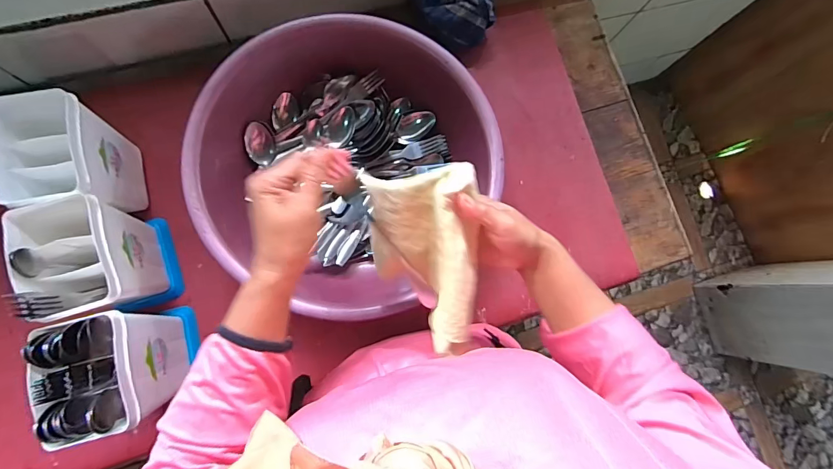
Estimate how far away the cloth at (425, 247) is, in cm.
39.3
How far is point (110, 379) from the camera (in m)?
0.446
